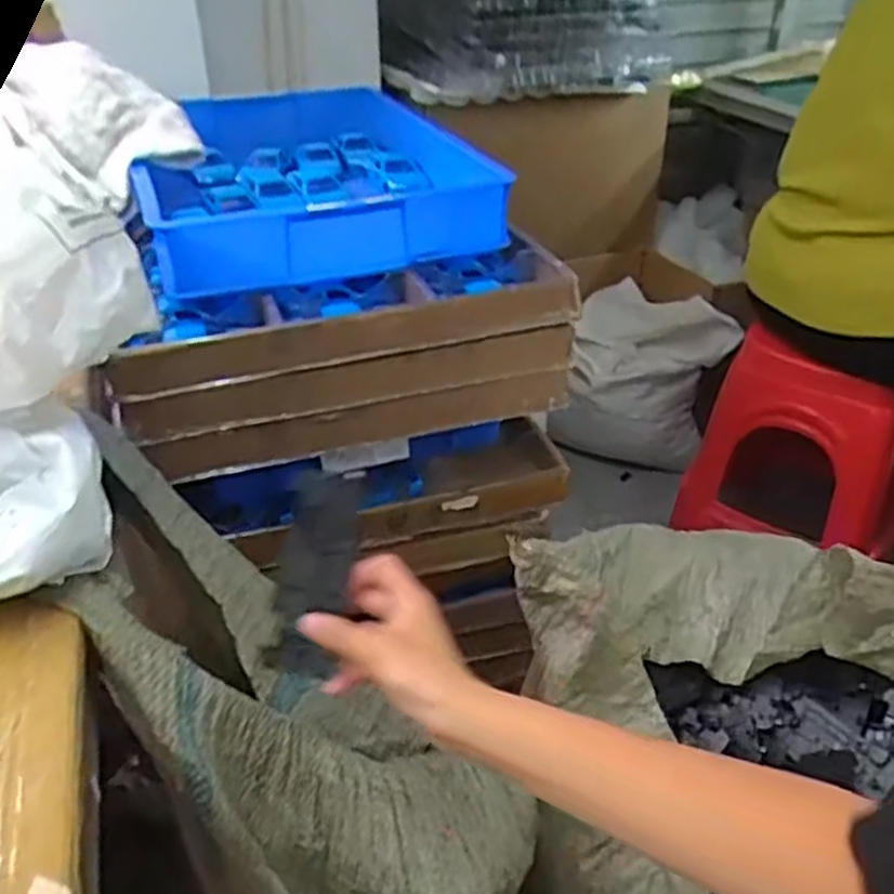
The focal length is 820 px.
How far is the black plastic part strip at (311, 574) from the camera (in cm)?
51.3
